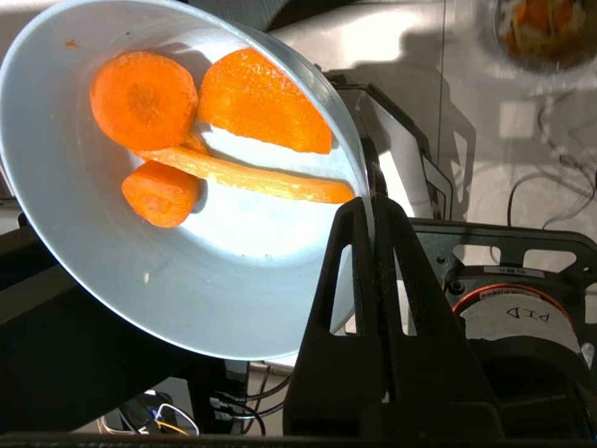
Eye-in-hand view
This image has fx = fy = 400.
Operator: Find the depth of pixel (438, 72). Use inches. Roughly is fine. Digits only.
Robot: 38
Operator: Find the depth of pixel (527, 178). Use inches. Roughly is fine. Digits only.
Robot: 39
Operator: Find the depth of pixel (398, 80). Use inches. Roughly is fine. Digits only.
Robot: 40
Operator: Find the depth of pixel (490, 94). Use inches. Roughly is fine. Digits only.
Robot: 37
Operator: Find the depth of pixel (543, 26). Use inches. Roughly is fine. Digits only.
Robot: 33
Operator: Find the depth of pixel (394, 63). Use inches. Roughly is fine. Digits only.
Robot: 39
